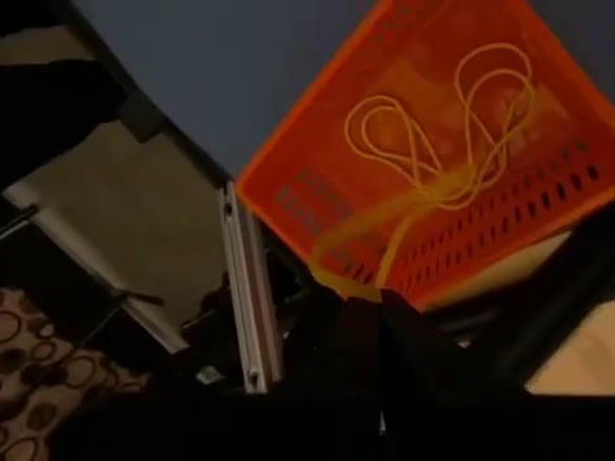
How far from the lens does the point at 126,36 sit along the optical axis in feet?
0.848

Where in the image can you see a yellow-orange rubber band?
(401, 218)

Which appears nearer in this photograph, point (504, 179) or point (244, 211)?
point (504, 179)

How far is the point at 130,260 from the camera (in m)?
1.747

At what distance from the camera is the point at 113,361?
179.4cm

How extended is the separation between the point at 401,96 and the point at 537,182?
81 mm

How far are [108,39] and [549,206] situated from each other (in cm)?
26.8

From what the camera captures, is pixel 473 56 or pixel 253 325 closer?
pixel 473 56

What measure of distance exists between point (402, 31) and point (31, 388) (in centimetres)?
183.0

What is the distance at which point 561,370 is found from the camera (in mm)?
292

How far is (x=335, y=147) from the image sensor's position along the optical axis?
247 millimetres

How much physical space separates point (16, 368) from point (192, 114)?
1673 millimetres

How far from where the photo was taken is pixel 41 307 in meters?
1.646

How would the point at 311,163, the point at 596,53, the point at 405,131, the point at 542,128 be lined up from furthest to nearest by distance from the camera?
the point at 311,163 > the point at 405,131 > the point at 542,128 > the point at 596,53

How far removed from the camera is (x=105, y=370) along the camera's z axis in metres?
1.763

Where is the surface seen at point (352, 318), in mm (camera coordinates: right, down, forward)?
(9, 18, 84)

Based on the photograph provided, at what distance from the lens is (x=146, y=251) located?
66.11 inches

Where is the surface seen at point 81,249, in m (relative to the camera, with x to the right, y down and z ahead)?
(-0.944, 0.079, 1.809)

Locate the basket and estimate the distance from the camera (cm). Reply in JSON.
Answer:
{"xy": [565, 117], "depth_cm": 19.0}
